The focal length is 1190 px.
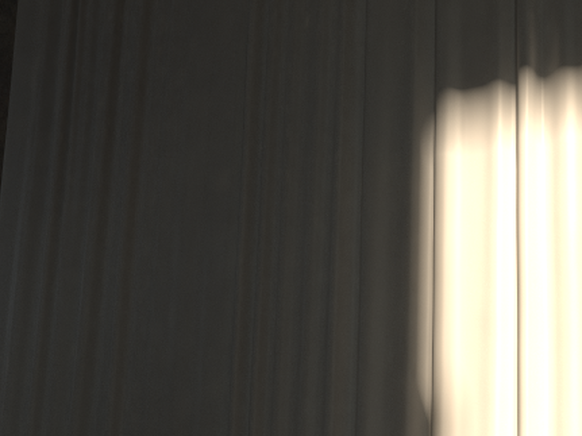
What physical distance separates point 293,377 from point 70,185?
2.81m

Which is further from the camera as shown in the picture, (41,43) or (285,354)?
(41,43)

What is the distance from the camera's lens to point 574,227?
24.0 feet

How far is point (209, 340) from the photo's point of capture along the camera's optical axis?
857cm

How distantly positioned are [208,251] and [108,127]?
1598 mm

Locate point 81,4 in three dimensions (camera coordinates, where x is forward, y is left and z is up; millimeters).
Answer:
(10277, 1767, 1777)

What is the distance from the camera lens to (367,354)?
778 cm

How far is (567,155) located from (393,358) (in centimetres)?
167

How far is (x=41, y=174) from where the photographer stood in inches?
397

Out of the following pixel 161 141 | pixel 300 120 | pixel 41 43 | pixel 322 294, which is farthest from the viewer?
pixel 41 43

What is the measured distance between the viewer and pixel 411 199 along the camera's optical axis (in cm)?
797

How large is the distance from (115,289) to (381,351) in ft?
7.91

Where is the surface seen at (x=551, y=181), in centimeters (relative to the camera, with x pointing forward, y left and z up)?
(753, -162, 22)

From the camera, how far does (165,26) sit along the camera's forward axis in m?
9.73

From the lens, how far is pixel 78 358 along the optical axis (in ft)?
30.0

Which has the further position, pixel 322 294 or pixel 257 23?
pixel 257 23

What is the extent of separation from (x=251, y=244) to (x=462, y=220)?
1659mm

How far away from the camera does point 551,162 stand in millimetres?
7566

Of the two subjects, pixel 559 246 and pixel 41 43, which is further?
pixel 41 43

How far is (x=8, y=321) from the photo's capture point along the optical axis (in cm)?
976

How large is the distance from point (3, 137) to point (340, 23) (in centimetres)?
360

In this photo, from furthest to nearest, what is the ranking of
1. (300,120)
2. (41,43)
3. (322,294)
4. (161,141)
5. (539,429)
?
(41,43), (161,141), (300,120), (322,294), (539,429)

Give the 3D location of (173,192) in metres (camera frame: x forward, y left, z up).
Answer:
(9.18, 0.90, 0.19)
